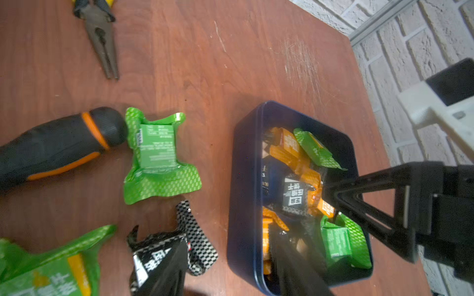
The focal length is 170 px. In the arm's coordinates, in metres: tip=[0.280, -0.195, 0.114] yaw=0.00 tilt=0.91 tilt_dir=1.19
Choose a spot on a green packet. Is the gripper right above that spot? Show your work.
Green packet: pixel (158, 176)
Where the gripper would land: (194, 233)
Offset right in the image ≈ -0.043 m
Offset up in the image ≈ 0.053 m
Image right, in the arm's axes = (cos(yaw), sin(yaw)) = (cos(0.00), sin(0.00)) = (1.000, 0.000)
Image up, in the arm's axes = (-sin(yaw), cos(yaw)) = (0.000, 1.000)
Move = offset right · image right + offset up · image up = -0.043 · (1.000, 0.000) + 0.053 · (0.000, 1.000) = (-0.043, 0.053) m
New position = tip + move = (0.280, -0.195) + (-0.043, 0.053) = (0.237, -0.142) m
Length of the move = √((-0.043)² + 0.053²) = 0.068 m
Lined up (within 0.02 m)? 0.068 ≥ 0.02, so no
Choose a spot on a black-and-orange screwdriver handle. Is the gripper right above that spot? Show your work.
Black-and-orange screwdriver handle: pixel (63, 143)
Where the gripper would land: (194, 233)
Offset right in the image ≈ -0.123 m
Offset up in the image ≈ 0.072 m
Image right, in the arm's axes = (cos(yaw), sin(yaw)) = (cos(0.00), sin(0.00)) = (1.000, 0.000)
Image up, in the arm's axes = (-sin(yaw), cos(yaw)) = (0.000, 1.000)
Move = offset right · image right + offset up · image up = -0.123 · (1.000, 0.000) + 0.072 · (0.000, 1.000) = (-0.123, 0.072) m
New position = tip + move = (0.280, -0.195) + (-0.123, 0.072) = (0.157, -0.123) m
Length of the move = √((-0.123)² + 0.072²) = 0.143 m
Lined up (within 0.02 m)? 0.143 ≥ 0.02, so no
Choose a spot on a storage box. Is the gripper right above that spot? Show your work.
Storage box: pixel (246, 163)
Where the gripper would land: (194, 233)
Offset right in the image ≈ 0.050 m
Offset up in the image ≈ 0.071 m
Image right, in the arm's axes = (cos(yaw), sin(yaw)) = (cos(0.00), sin(0.00)) = (1.000, 0.000)
Image up, in the arm's axes = (-sin(yaw), cos(yaw)) = (0.000, 1.000)
Move = offset right · image right + offset up · image up = 0.050 · (1.000, 0.000) + 0.071 · (0.000, 1.000) = (0.050, 0.071) m
New position = tip + move = (0.280, -0.195) + (0.050, 0.071) = (0.330, -0.124) m
Length of the move = √(0.050² + 0.071²) = 0.087 m
Lined up (within 0.02 m)? 0.087 ≥ 0.02, so no
